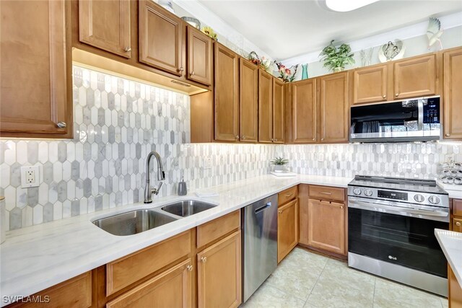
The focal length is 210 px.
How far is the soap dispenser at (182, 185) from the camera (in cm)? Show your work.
Edges: (183, 176), (183, 195)
Physical size ~ 17.7 cm
Size in pixels = 195 - 176 = 19 px
Depth = focal length * physical size / size in pixels = 210 * 17.7 / 19 = 195.6 cm
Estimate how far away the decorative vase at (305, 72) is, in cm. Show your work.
Edges: (305, 64), (305, 79)
Physical size ~ 24.7 cm
Size in pixels = 79 - 64 = 15 px
Depth = focal length * physical size / size in pixels = 210 * 24.7 / 15 = 345.8 cm
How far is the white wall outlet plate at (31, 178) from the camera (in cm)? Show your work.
Edges: (30, 166), (30, 187)
Physical size ~ 12.6 cm
Size in pixels = 187 - 166 = 21 px
Depth = focal length * physical size / size in pixels = 210 * 12.6 / 21 = 126.0 cm
